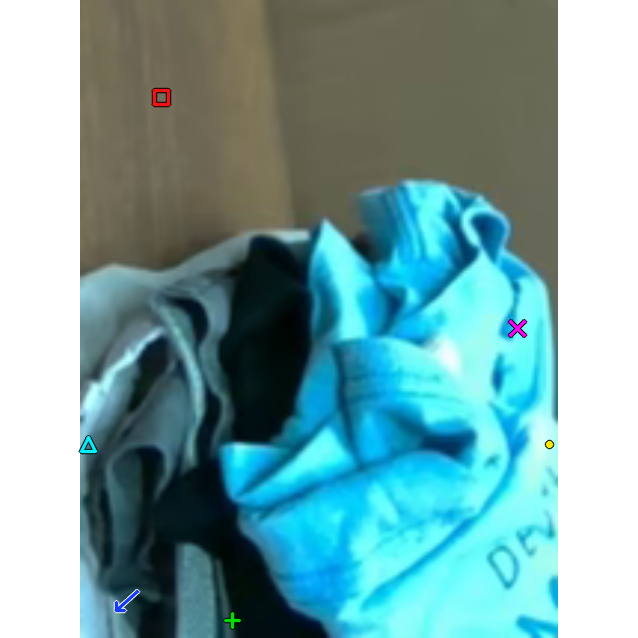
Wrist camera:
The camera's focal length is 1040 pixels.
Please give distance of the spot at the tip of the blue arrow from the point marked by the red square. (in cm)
24 cm

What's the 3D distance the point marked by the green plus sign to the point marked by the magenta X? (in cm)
16 cm

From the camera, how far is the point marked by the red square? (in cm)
50 cm

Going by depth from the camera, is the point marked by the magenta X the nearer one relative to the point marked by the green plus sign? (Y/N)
N

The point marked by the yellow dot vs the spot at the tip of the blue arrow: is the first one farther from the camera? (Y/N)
Y

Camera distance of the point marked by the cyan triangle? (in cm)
37 cm

